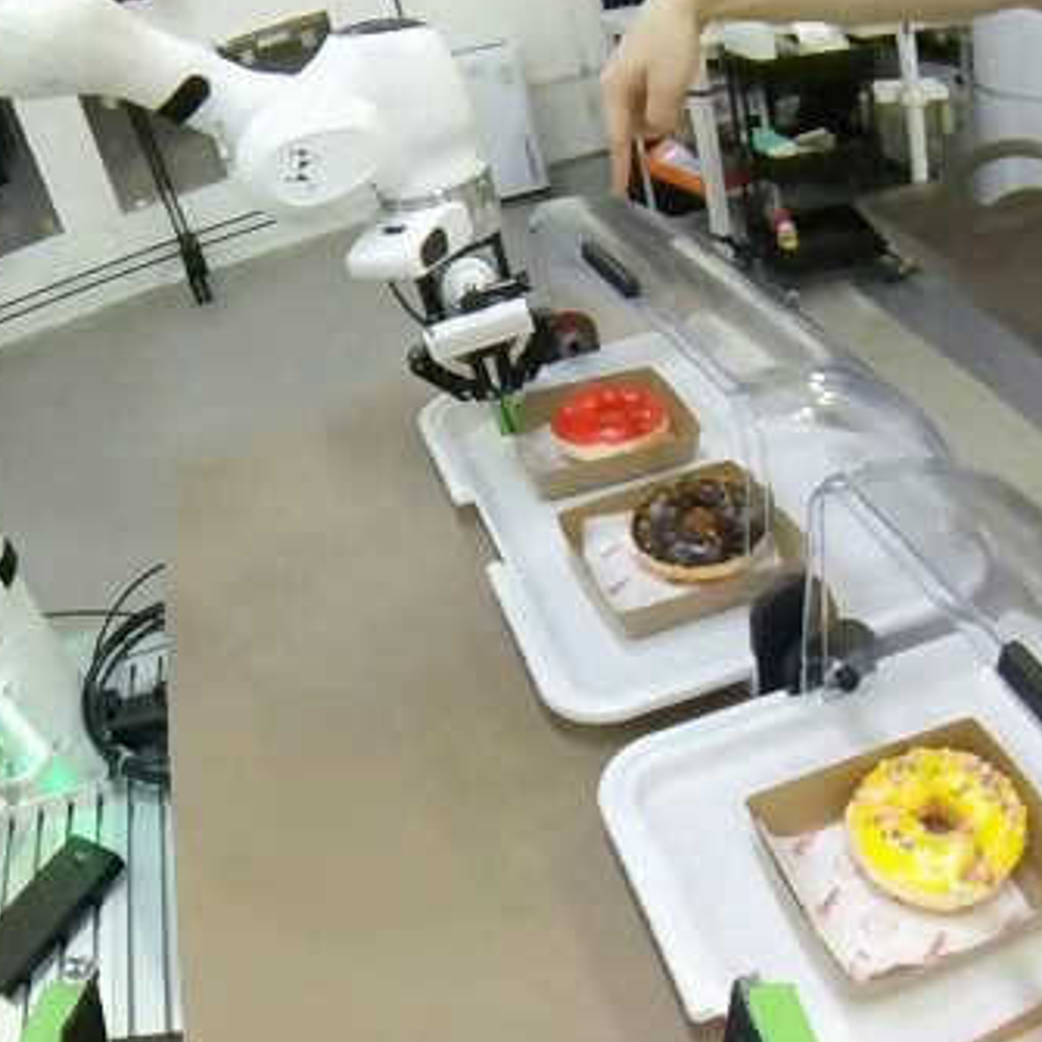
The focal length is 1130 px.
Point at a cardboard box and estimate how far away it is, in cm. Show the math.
Position in the image: (561, 477)
Edges: (519, 450), (689, 410)
Size in the image = sqrt((689 - 519)**2 + (450 - 410)**2) = 175 px
Actual size ~ 14.6 cm
Depth = focal length * actual size / size in the image = 1130 * 14.6 / 175 = 94.3 cm
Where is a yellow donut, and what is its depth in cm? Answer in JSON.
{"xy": [934, 819], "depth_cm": 52.2}
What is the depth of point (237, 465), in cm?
106.8
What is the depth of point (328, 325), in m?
3.36
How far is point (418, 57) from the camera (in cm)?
70.0
